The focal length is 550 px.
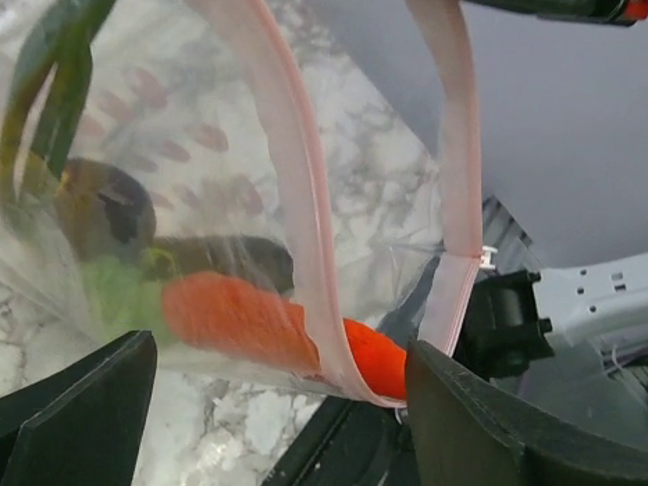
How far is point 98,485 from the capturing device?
10.5cm

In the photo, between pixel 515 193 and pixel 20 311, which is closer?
pixel 20 311

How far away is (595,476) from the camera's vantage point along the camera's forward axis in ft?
0.18

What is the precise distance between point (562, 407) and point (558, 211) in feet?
0.88

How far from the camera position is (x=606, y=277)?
46.1 centimetres

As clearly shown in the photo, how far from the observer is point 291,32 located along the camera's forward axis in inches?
28.25

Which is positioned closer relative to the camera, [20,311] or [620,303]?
[20,311]

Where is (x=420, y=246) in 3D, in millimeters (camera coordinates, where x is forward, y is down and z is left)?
(679, 5, -118)

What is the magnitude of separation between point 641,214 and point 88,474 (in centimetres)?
77.5

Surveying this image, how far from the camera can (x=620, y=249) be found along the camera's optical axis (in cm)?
76.1

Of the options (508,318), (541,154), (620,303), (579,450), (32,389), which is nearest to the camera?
(579,450)

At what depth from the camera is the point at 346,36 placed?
781mm

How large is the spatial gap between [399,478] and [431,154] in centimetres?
45.2

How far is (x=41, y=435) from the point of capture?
8.2 centimetres

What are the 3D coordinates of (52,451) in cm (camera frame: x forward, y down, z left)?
(8.6, 3.5, 4.5)

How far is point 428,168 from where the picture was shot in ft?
2.50

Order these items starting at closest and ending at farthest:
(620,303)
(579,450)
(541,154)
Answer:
(579,450) < (620,303) < (541,154)

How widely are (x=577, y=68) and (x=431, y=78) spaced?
18.0 cm

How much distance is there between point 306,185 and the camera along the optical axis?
0.462ft

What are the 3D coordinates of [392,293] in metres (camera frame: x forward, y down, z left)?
(0.613, 0.058, -0.077)

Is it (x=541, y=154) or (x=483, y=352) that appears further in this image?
(x=541, y=154)

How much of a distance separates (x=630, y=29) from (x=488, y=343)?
1.312ft

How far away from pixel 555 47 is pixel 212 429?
58.6 cm
